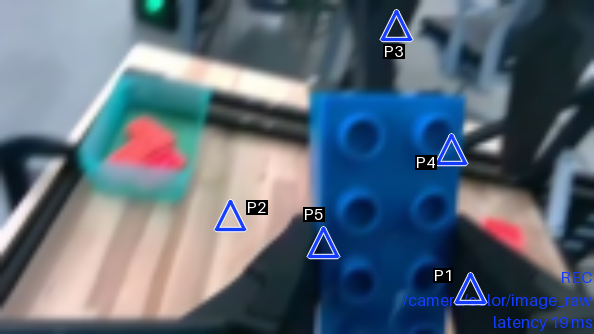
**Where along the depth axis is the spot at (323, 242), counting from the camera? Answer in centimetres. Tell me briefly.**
Roughly 9.7 cm from the viewpoint.

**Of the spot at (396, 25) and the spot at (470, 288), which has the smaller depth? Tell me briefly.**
Should be the spot at (470, 288).

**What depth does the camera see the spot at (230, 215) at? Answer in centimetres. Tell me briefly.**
Roughly 58.4 cm from the viewpoint.

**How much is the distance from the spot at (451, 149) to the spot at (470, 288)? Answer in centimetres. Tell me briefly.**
Estimated: 3.3 cm.

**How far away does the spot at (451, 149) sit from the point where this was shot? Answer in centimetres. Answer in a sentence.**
It's roughly 9.6 cm from the lens.

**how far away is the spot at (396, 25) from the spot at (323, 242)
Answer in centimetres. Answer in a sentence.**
The distance is about 9.9 cm.

